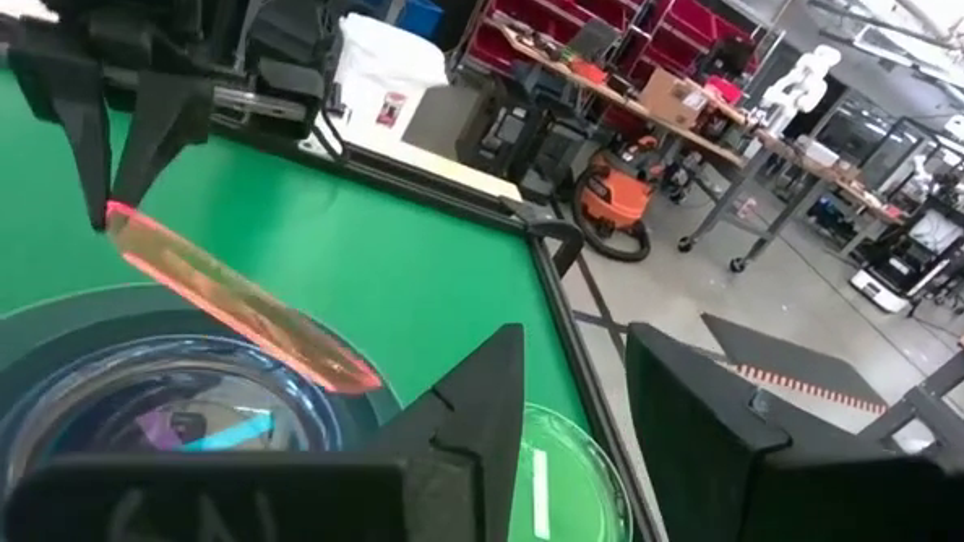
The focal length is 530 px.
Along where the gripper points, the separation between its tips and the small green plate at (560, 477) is 10 in.
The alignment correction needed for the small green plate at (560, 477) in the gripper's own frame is 1 in to the right and 11 in down.
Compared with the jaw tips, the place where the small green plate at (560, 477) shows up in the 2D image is lower.
